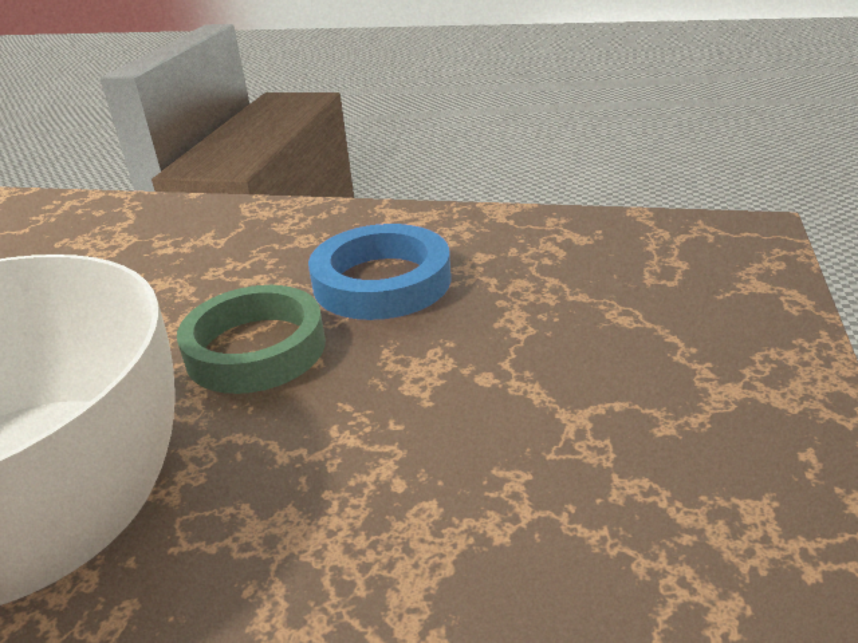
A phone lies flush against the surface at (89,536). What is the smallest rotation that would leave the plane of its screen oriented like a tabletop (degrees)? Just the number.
68
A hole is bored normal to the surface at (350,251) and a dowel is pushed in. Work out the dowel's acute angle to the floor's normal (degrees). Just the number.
90
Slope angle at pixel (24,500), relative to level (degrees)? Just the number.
87
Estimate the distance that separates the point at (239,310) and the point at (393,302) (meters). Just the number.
0.11
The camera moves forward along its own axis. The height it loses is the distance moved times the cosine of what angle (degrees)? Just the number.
57
